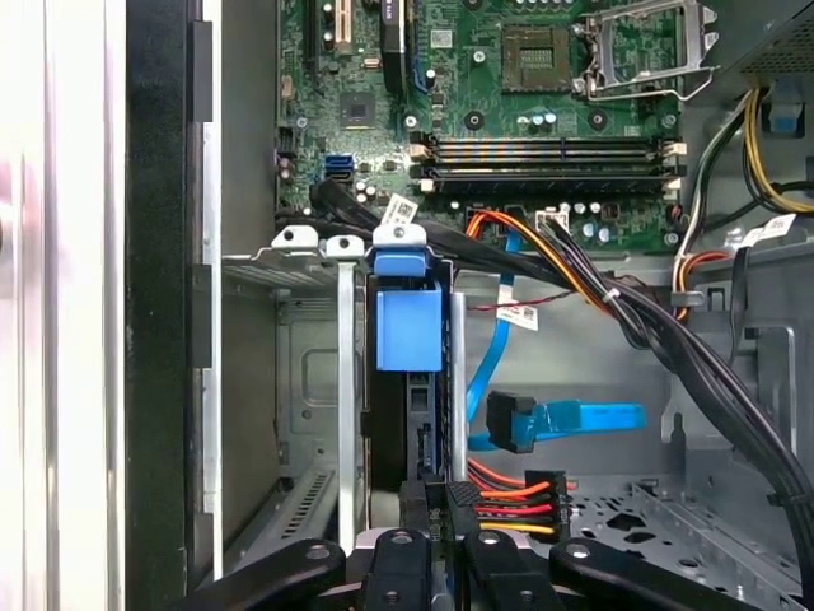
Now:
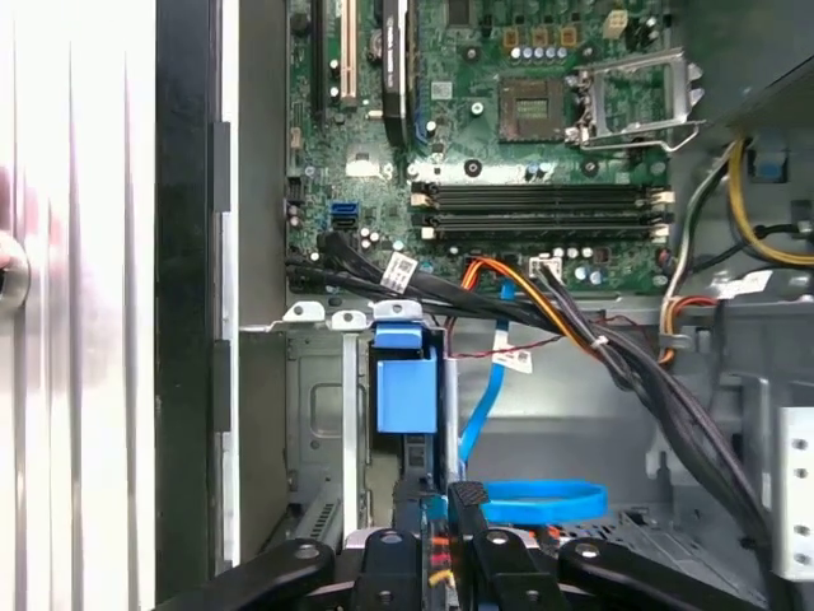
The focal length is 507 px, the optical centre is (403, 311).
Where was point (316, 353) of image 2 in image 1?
[308, 316]
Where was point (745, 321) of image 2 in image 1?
[767, 269]
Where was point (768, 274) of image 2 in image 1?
[792, 217]
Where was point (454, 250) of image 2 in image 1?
[455, 204]
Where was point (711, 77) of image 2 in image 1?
[726, 20]
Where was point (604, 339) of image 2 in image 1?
[617, 292]
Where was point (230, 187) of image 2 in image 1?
[212, 97]
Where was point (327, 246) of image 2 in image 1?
[320, 195]
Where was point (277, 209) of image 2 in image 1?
[267, 160]
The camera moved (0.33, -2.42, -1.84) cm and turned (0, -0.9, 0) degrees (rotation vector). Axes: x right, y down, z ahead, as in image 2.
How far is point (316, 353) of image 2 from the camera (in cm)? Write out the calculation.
Same point in image 1: (308, 316)
Lens distortion: small
With the camera's turn undone = (308, 316) rotated by (0, 0.9, 0) degrees = (316, 316)
Shift in y = 316 − 353 = -37 px
Pixels from centre = 316 − 311 = 5 px
Depth = (focal length × move down − pixels from centre × move ahead) / shift = (507 × (-2.42) − 5 × (-1.84)) / (-37) = (-1226.94 − (-9.2)) / (-37) = -1217.74 / (-37) = 32.9 cm
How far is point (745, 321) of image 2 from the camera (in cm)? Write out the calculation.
Same point in image 1: (767, 269)
Lens distortion: small
With the camera's turn undone = (767, 269) rotated by (0, 0.9, 0) degrees = (779, 269)
Shift in y = 269 − 321 = -52 px
Pixels from centre = 269 − 311 = -42 px
Depth = (focal length × move down − pixels from centre × move ahead) / shift = (507 × (-2.42) − (-42) × (-1.84)) / (-52) = (-1226.94 − 77.28) / (-52) = -1304.22 / (-52) = 25.1 cm
